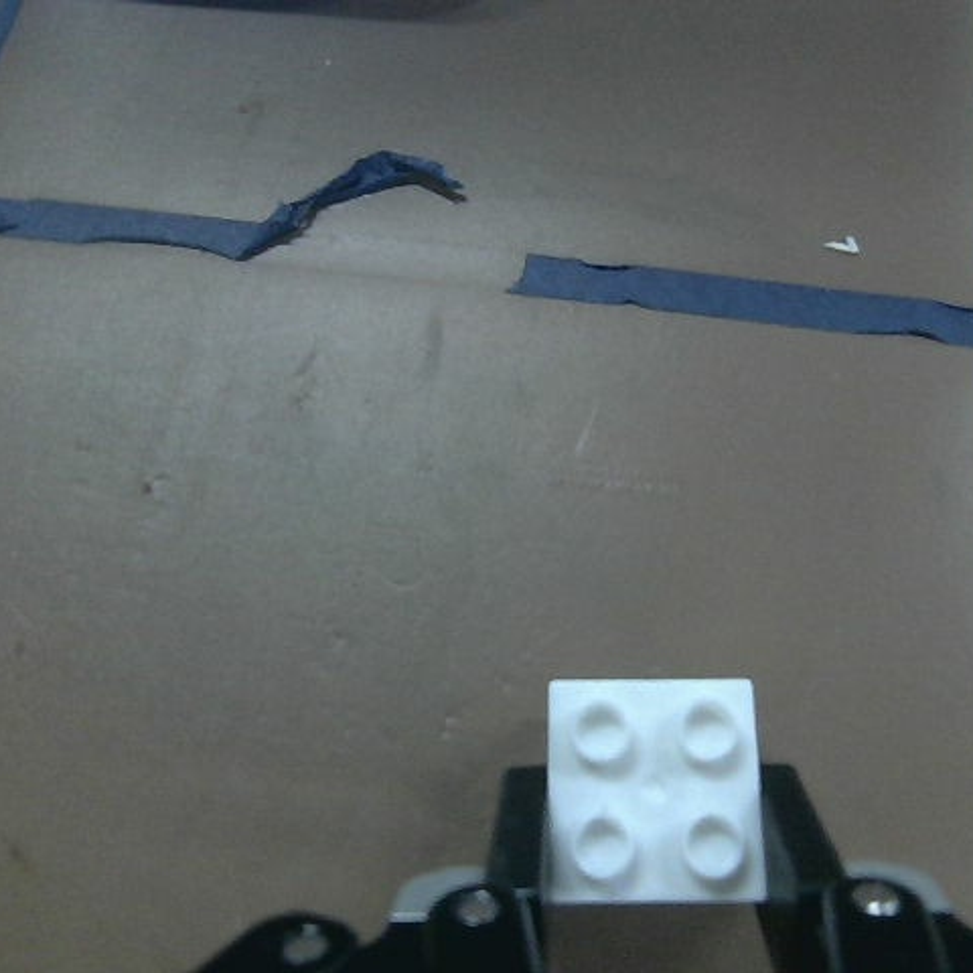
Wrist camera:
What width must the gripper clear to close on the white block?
3.1 centimeters
